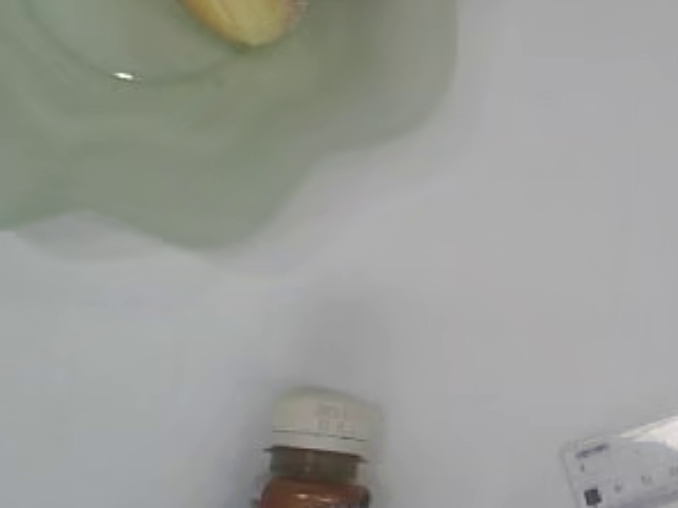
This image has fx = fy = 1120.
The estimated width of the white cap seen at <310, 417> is 1.9 centimeters.
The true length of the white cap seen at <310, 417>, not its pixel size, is 3.4 centimeters.
